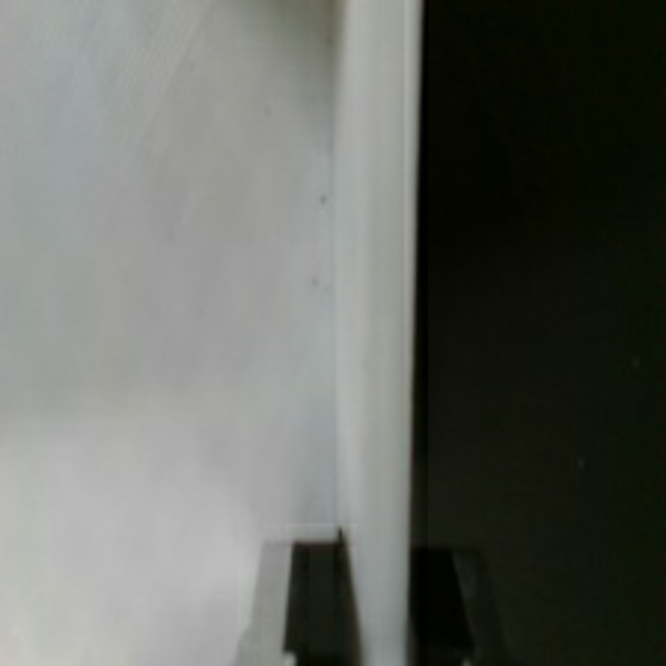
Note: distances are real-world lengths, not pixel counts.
Euclidean distance point (584, 495) to point (575, 340) ... 2 cm
measured depth of point (429, 292) ... 11 cm
depth to point (590, 325) ... 10 cm
